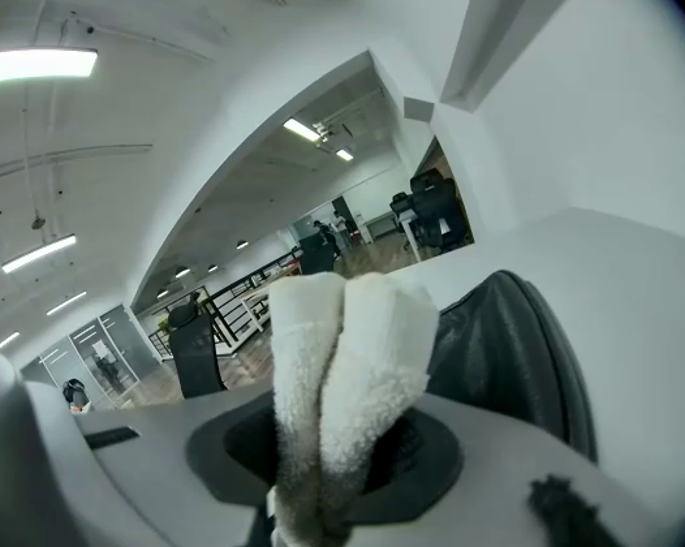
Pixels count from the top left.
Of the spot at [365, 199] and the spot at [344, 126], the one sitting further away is the spot at [365, 199].
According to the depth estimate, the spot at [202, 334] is 0.96 metres from the camera.
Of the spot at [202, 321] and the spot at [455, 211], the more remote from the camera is the spot at [455, 211].
